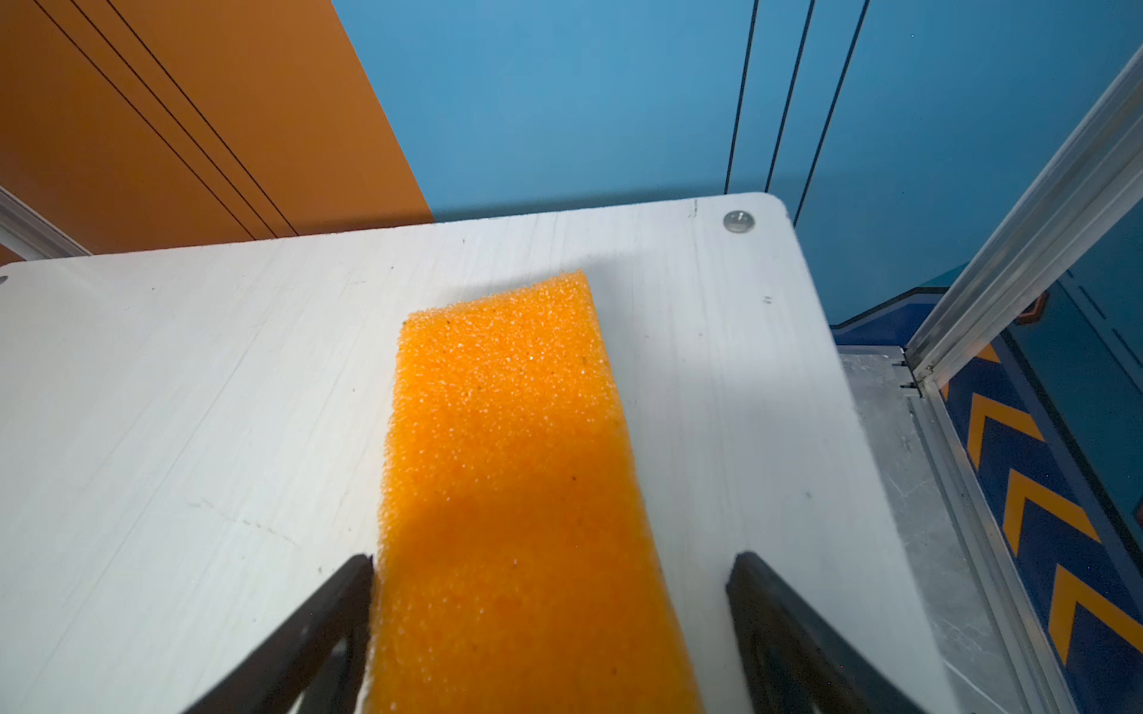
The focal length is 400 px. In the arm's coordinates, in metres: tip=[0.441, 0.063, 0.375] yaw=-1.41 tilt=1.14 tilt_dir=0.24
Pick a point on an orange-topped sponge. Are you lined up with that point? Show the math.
Orange-topped sponge: pixel (525, 616)
Going straight down, the gripper lands at: (554, 574)
Gap right in the picture ≈ -0.004 m
Gap up in the picture ≈ -0.008 m
Picture right, in the arm's axes = (cos(yaw), sin(yaw)) = (cos(-1.41), sin(-1.41)) = (0.160, -0.987)
Picture up, in the arm's axes = (-sin(yaw), cos(yaw)) = (0.987, 0.160)
Move = gap right × picture right + gap up × picture up = -0.004 × (0.160, -0.987) + (-0.008) × (0.987, 0.160) = (-0.009, 0.003) m
Target = tip + move = (0.441, 0.063) + (-0.009, 0.003) = (0.432, 0.066) m
Distance to move = √((-0.009)² + 0.003²) = 0.009 m
Lined up (within 0.02 m)? 0.009 < 0.02, so yes
